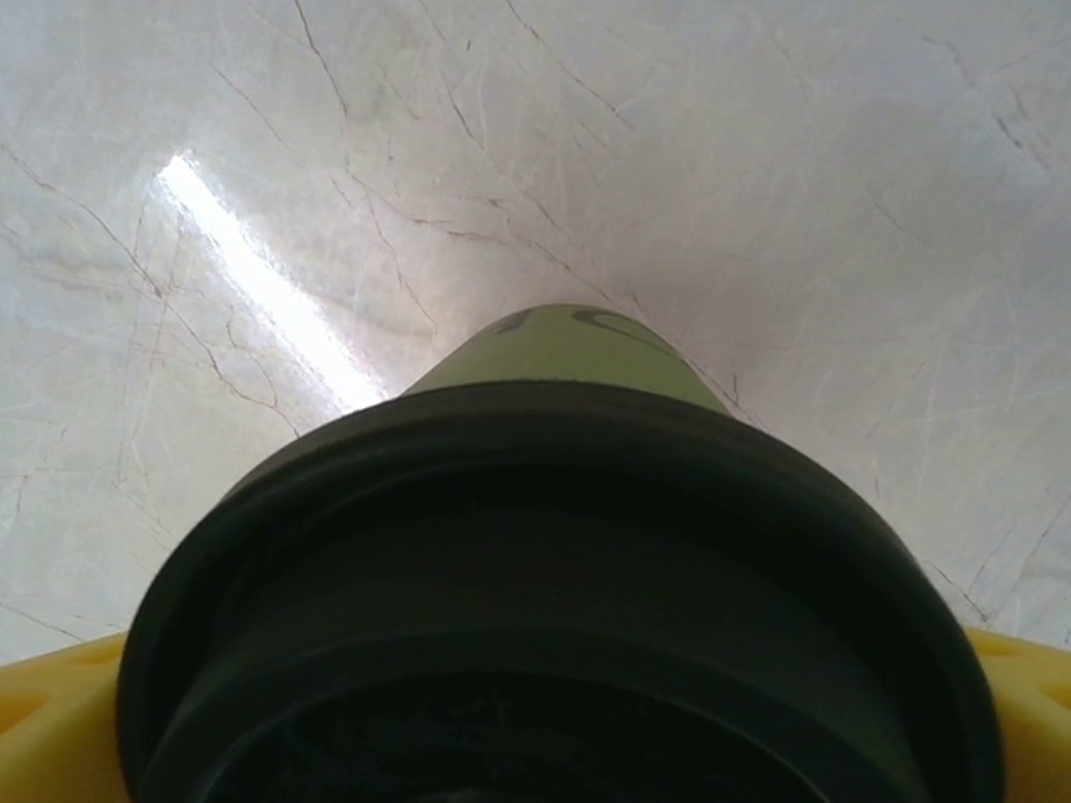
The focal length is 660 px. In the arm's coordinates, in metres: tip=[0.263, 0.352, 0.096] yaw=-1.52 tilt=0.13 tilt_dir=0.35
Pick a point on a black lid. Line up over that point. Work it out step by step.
Black lid: at (553, 586)
Spot straight below the gripper: (548, 436)
Gap right in the image ≈ 0.003 m
Gap up in the image ≈ 0.035 m (measured parallel to the ground, though from here the point appears below the landing spot)
Image right, in the arm's axes = (cos(yaw), sin(yaw)) = (cos(-1.52), sin(-1.52)) = (0.051, -0.999)
Image up, in the arm's axes = (-sin(yaw), cos(yaw)) = (0.999, 0.051)
Move = gap right * image right + gap up * image up = 0.003 * (0.051, -0.999) + 0.035 * (0.999, 0.051) = (0.035, -0.001) m
New position = tip + move = (0.263, 0.352) + (0.035, -0.001) = (0.298, 0.351) m
Length of the move = sqrt(0.035^2 + (-0.001)^2) = 0.035 m
Lined up before moving (within 0.02 m)? 0.035 >= 0.02, so no
